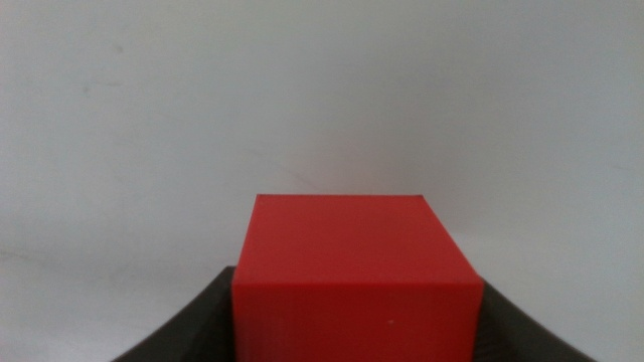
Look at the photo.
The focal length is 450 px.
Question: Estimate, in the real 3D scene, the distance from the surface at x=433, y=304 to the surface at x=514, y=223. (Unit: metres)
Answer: It comes to 0.095 m.

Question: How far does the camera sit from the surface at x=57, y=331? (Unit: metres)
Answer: Depth: 0.179 m.

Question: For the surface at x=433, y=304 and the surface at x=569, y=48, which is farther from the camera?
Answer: The surface at x=569, y=48 is further.

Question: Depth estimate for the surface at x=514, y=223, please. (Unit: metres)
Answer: Estimated at 0.170 m.

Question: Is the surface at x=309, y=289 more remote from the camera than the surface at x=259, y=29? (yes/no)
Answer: No.

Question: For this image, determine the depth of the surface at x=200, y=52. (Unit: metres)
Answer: The camera is 0.158 m from the surface at x=200, y=52.

